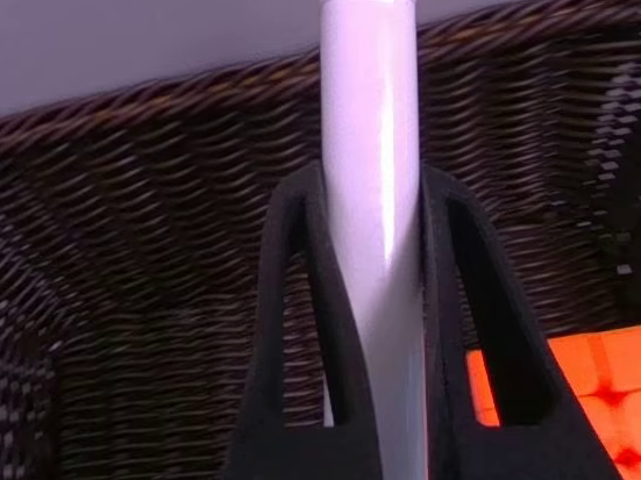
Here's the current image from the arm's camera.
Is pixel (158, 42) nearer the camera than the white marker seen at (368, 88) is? no
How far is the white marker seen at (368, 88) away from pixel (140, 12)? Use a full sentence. Between the white marker seen at (368, 88) and pixel (140, 12), the distance is 15.0 centimetres.
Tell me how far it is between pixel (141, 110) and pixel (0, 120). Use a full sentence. Pixel (141, 110) and pixel (0, 120) are 5.4 centimetres apart.
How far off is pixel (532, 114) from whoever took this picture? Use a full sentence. Pixel (532, 114) lies at roughly 27.7 centimetres from the camera.
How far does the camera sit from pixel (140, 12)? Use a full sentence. The depth of pixel (140, 12) is 24.0 centimetres.
